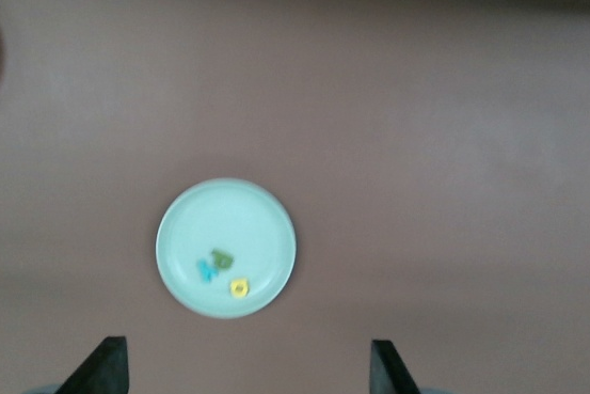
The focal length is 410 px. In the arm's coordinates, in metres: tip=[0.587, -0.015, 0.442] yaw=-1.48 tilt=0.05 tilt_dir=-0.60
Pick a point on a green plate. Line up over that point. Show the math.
Green plate: pixel (229, 213)
Going straight down, the gripper lands at: (260, 216)
Gap right in the picture ≈ -0.044 m
Gap up in the picture ≈ 0.005 m
Picture right, in the arm's axes = (cos(yaw), sin(yaw)) = (cos(-1.48), sin(-1.48)) = (0.091, -0.996)
Picture up, in the arm's axes = (-sin(yaw), cos(yaw)) = (0.996, 0.091)
Move = gap right · picture right + gap up · picture up = -0.044 · (0.091, -0.996) + 0.005 · (0.996, 0.091) = (0.001, 0.044) m
New position = tip + move = (0.587, -0.015) + (0.001, 0.044) = (0.588, 0.029) m
Distance to move = √(0.001² + 0.044²) = 0.044 m
Lined up before the move (within 0.02 m)? 0.044 ≥ 0.02, so no
